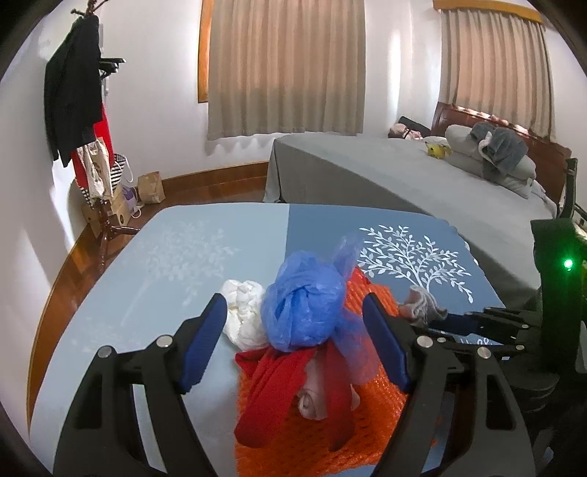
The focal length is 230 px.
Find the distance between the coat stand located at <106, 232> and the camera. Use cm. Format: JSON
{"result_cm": 101.7}
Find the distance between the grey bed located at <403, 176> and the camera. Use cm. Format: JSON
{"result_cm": 80.8}
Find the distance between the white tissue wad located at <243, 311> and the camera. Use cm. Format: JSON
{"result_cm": 17.7}
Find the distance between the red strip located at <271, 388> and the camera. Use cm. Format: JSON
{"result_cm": 9.6}
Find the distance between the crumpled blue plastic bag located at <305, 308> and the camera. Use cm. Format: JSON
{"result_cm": 11.9}
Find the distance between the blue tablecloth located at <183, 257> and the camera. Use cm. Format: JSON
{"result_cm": 28.6}
